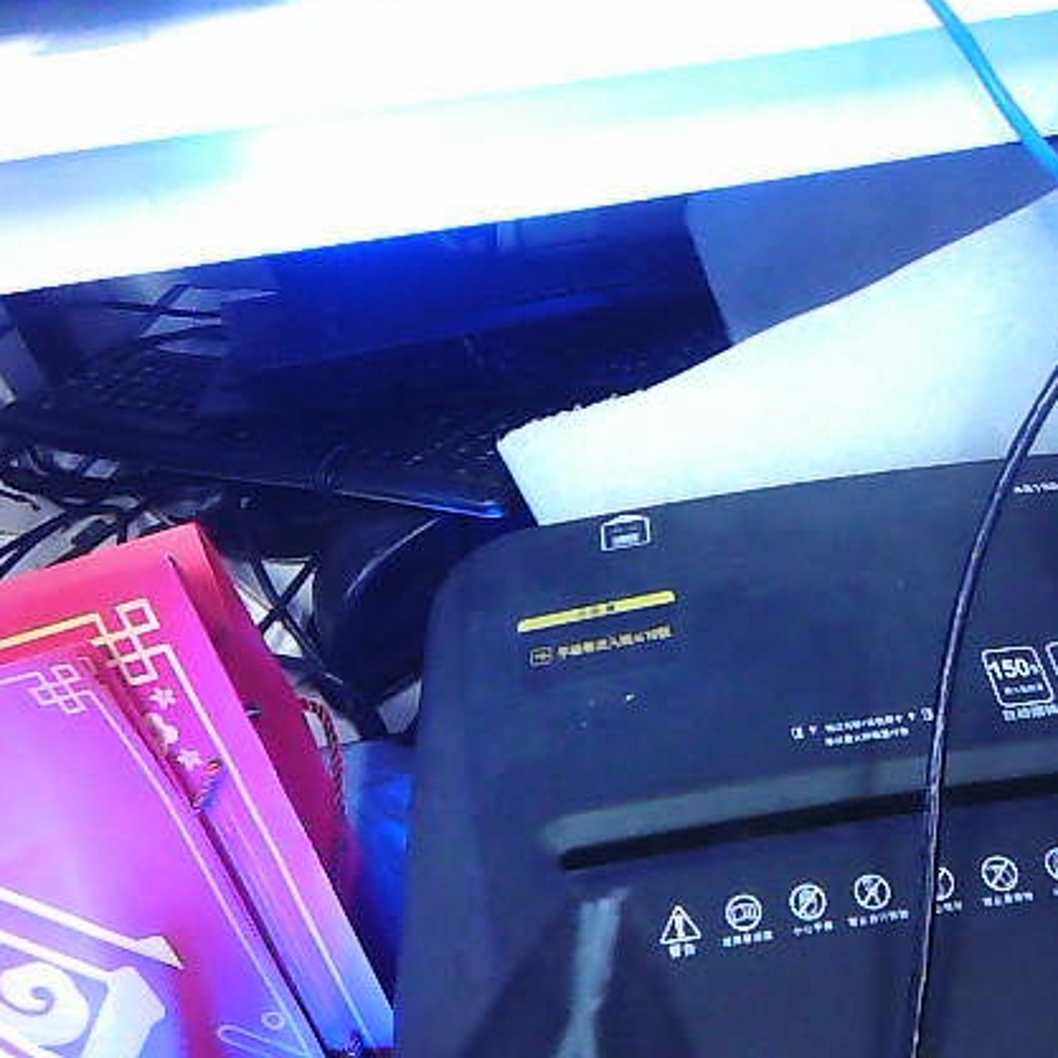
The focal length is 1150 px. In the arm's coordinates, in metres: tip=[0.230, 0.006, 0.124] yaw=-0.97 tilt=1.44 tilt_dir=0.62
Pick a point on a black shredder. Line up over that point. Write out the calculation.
Black shredder: pixel (866, 757)
Going straight down, the gripper lands: below the picture
Error right in the picture ≈ 0.036 m
Error up in the picture ≈ 0.212 m
Picture right, in the arm's axes = (cos(yaw), sin(yaw)) = (cos(-0.97), sin(-0.97)) = (0.565, -0.825)
Picture up, in the arm's axes = (-sin(yaw), cos(yaw)) = (0.825, 0.565)
Move = error right × picture right + error up × picture up = 0.036 × (0.565, -0.825) + 0.212 × (0.825, 0.565) = (0.195, 0.090) m
Target = tip + move = (0.230, 0.006) + (0.195, 0.090) = (0.425, 0.096) m
Length of the move = √(0.195² + 0.090²) = 0.215 m
Lined up before the move (within 0.02 m)? 0.215 ≥ 0.02, so no
